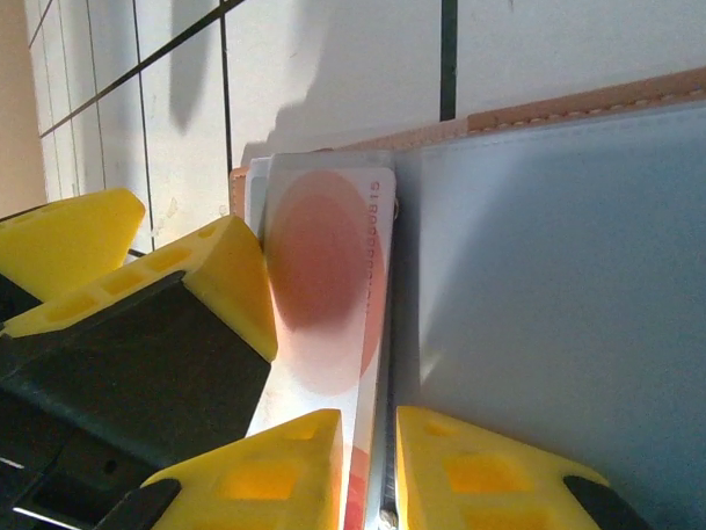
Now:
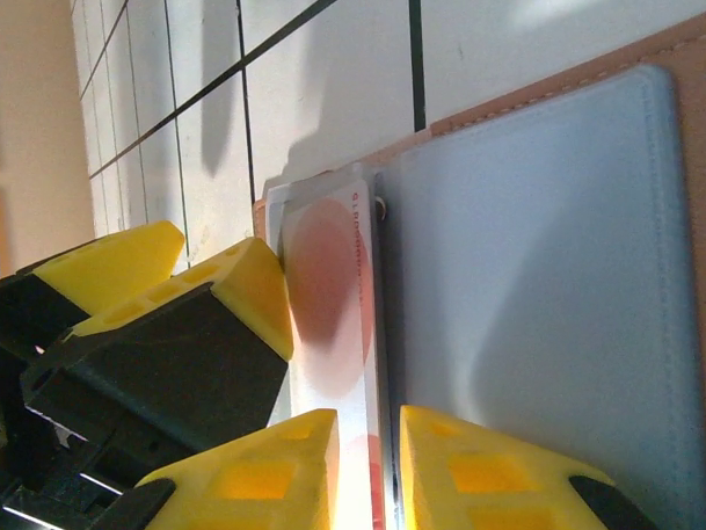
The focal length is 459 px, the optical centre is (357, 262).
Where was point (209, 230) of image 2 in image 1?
[177, 201]
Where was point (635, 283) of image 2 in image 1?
out of view
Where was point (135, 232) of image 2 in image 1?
[87, 200]
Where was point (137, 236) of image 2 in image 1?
[89, 204]
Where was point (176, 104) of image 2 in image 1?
[140, 58]
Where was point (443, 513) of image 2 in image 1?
on the gripper
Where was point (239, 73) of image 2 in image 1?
[217, 22]
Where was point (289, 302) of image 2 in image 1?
[272, 292]
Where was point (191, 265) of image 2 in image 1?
[156, 243]
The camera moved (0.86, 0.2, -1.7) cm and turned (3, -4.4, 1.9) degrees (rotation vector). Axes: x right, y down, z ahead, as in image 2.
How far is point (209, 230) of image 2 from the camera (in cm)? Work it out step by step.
Same point in image 1: (177, 201)
Lens distortion: small
Corrected for the turn = (177, 201) rotated by (-3, 4.4, -1.9) degrees = (216, 232)
Parallax in x = 216 − 209 = 7 px, too small to triangulate
Depth by eye ≈ 24.0 cm
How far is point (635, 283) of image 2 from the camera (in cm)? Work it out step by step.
Same point in image 1: out of view, so can't triangulate
Depth by eye ≈ 6.8 cm
